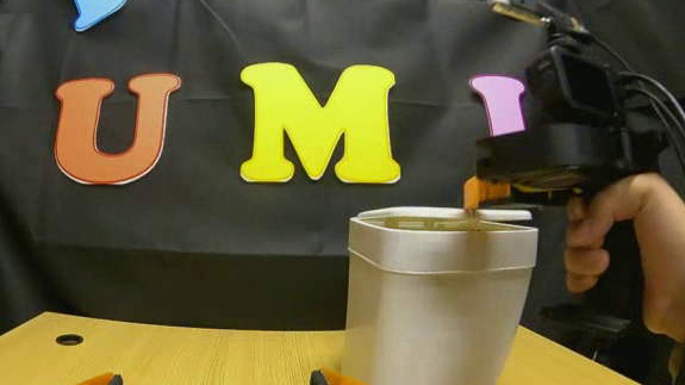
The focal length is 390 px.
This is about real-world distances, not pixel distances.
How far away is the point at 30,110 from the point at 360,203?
76.9cm

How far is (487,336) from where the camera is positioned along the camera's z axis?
34.7cm

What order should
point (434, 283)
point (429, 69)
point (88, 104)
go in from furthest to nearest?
point (429, 69)
point (88, 104)
point (434, 283)

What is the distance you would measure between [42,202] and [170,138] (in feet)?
1.069

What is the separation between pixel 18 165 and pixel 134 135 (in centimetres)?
28.1

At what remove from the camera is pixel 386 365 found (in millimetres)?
334

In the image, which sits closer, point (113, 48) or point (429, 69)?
point (113, 48)

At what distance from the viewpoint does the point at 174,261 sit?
0.662 meters

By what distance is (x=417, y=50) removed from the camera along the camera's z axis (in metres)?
0.863

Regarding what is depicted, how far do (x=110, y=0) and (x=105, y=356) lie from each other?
910 millimetres

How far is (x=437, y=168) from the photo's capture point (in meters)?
0.813

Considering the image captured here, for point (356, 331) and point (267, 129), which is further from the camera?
point (267, 129)

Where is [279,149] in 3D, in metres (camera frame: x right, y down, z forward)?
(-0.124, -0.099, 0.756)

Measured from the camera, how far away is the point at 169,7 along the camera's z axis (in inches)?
29.25

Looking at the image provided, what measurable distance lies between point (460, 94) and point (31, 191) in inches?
39.16

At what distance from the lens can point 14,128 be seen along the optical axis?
599mm

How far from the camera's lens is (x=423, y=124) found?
32.61 inches

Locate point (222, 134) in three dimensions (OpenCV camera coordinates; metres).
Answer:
(-0.238, -0.138, 0.736)

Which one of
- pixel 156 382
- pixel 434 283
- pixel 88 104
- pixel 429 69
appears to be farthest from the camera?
pixel 429 69

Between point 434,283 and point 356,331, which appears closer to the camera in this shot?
point 434,283

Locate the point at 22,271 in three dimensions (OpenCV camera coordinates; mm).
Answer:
(-680, 190, 590)

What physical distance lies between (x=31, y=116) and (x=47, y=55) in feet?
0.620

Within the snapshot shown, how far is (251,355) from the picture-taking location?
0.532 meters
